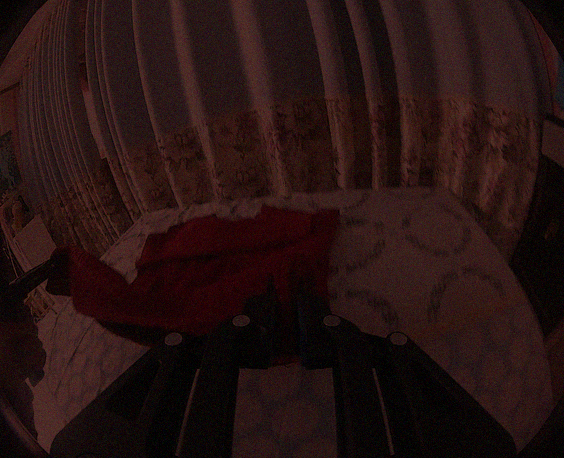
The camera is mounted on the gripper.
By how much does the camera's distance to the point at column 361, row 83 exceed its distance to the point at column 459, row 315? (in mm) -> 299 millimetres
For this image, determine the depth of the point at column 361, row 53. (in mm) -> 427 millimetres
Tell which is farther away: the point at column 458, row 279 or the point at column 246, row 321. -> the point at column 458, row 279
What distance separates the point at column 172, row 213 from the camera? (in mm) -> 656 millimetres
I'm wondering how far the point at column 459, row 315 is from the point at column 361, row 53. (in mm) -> 633 millimetres
